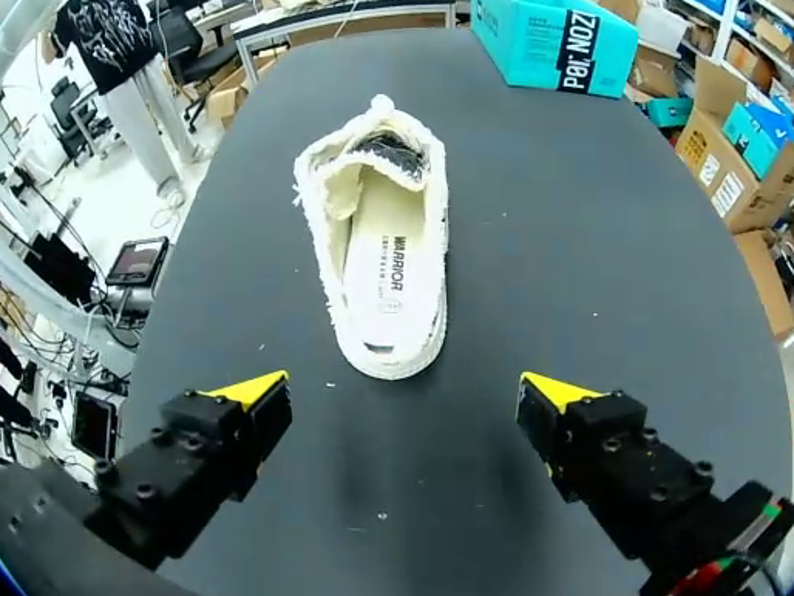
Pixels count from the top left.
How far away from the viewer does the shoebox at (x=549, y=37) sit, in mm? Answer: 360 mm.
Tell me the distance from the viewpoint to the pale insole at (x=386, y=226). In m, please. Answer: 0.256 m.
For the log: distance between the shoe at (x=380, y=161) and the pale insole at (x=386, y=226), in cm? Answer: 7.8 cm.
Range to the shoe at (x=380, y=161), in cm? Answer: 18.5 cm.
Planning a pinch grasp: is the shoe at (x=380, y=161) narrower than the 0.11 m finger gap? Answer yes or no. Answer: Yes.
